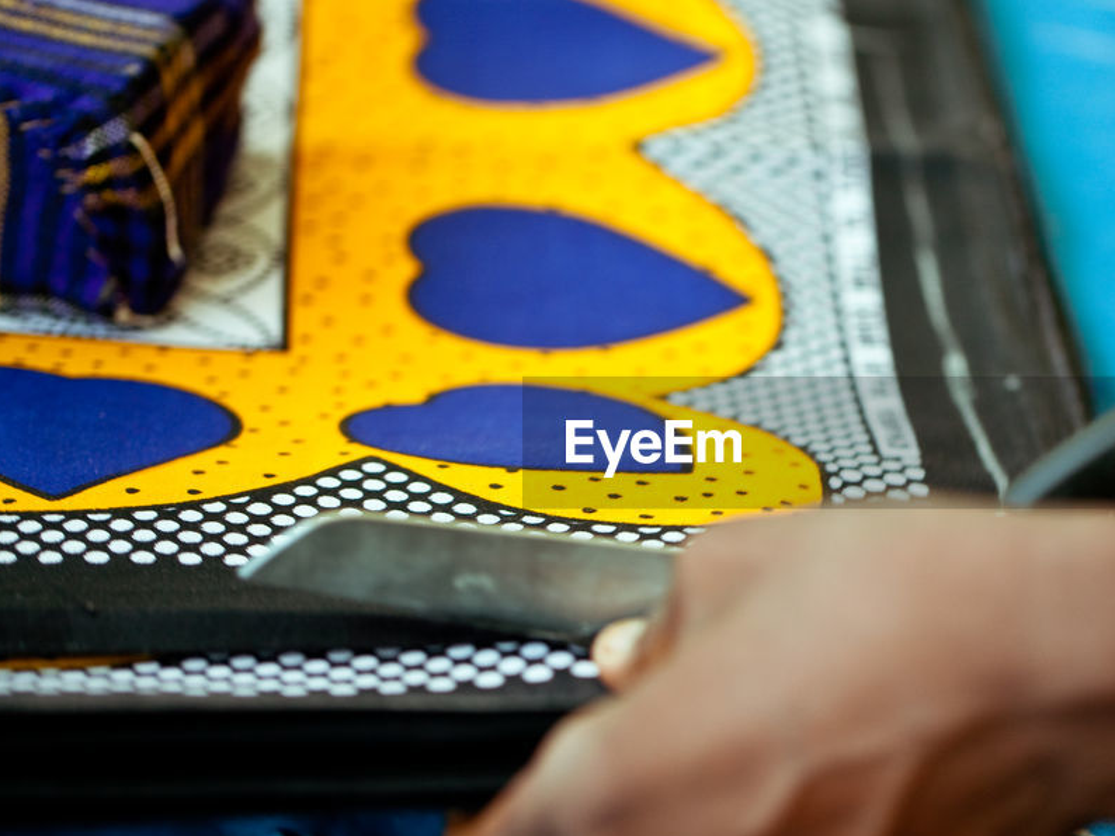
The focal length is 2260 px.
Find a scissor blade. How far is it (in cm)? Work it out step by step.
Location: (471, 573)
Edge pixels: (245, 566), (664, 592)
Span in the image = √((664 − 245)² + (592 − 566)²) = 420 px
True span ≈ 7.4 cm
Distance = focal length × true span / span in the image = 2260 × 7.4 / 420 = 39.8 cm
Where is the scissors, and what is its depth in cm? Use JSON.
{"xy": [1060, 472], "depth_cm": 41.1}
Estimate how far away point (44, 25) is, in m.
0.486
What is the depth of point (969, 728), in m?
0.316
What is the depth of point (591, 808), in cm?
32.8
